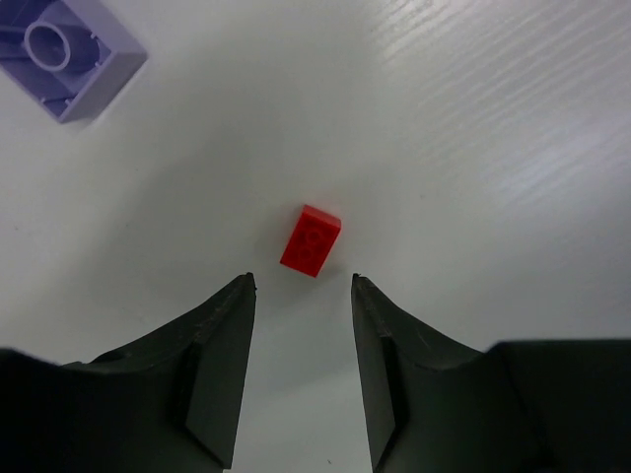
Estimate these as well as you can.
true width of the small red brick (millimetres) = 16
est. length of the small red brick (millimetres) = 25
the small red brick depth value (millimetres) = 147
